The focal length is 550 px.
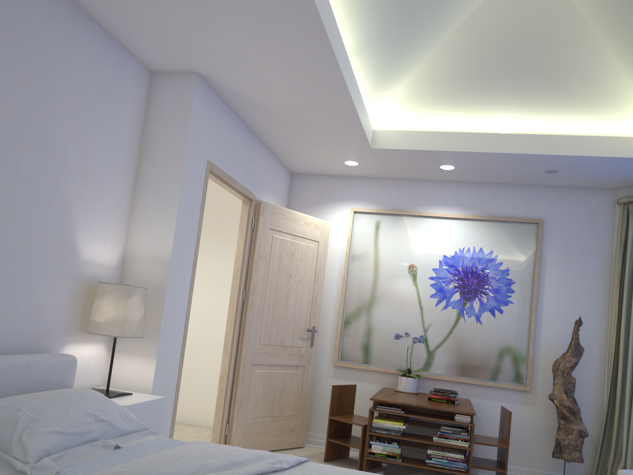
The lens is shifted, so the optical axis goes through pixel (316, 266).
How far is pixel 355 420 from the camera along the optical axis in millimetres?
4391

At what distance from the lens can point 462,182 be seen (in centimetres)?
493

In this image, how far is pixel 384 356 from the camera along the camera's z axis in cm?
489

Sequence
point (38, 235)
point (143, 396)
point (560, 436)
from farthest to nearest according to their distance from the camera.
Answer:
point (560, 436) > point (143, 396) > point (38, 235)

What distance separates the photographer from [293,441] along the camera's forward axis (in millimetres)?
4696

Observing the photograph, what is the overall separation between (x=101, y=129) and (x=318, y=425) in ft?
10.5

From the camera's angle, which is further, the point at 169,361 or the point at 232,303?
the point at 232,303

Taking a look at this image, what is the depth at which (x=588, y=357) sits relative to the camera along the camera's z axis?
4521 millimetres

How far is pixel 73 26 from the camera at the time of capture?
2.65m

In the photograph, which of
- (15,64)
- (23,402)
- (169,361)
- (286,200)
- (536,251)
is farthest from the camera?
(286,200)

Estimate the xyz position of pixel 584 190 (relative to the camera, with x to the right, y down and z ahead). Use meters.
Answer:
(2.30, -0.66, 4.69)

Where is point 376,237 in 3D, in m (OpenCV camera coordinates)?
(0.55, -0.27, 5.04)

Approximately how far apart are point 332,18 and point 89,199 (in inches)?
61.5

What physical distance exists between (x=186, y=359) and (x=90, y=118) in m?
2.99

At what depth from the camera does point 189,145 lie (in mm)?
3266

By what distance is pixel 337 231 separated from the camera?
514 cm

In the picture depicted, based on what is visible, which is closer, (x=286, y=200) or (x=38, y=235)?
(x=38, y=235)

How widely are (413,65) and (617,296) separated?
8.08 ft

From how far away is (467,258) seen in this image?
190 inches

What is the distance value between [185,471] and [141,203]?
185cm

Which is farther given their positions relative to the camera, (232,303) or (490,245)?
(490,245)

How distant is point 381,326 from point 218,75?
2623mm

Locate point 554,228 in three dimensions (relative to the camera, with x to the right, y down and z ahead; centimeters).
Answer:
(204, -33, 471)
